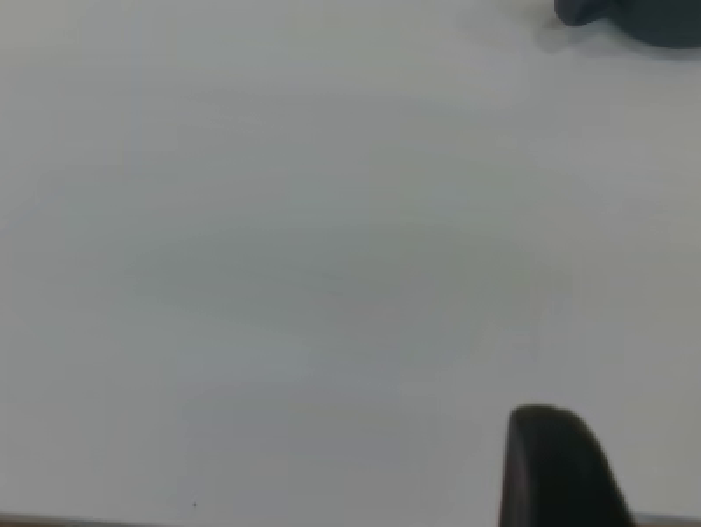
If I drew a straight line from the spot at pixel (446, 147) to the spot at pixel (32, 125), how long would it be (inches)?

The segment joining the spot at pixel (446, 147) and the spot at pixel (32, 125) has a length of 8 inches.

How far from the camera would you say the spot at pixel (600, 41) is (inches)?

By my estimate, the spot at pixel (600, 41) is 22 inches from the camera.

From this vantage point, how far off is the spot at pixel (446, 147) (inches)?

The distance between the lens and the spot at pixel (446, 147) is 21 inches.

